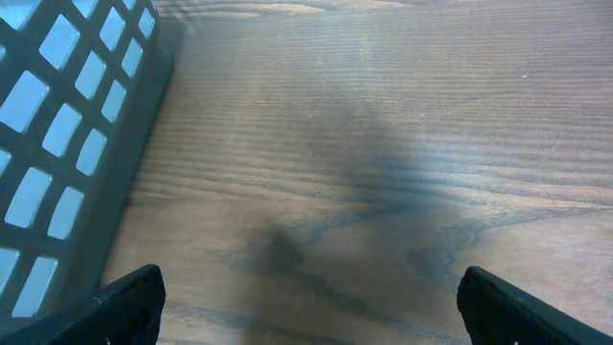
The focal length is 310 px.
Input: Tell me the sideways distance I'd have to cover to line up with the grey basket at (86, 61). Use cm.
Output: 11.7 left
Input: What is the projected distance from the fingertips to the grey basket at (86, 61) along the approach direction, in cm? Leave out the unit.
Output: 10.1
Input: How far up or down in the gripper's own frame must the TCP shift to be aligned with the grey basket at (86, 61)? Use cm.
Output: 5.3 up
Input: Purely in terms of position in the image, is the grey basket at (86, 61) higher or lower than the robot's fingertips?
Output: higher
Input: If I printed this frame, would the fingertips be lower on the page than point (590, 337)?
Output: no
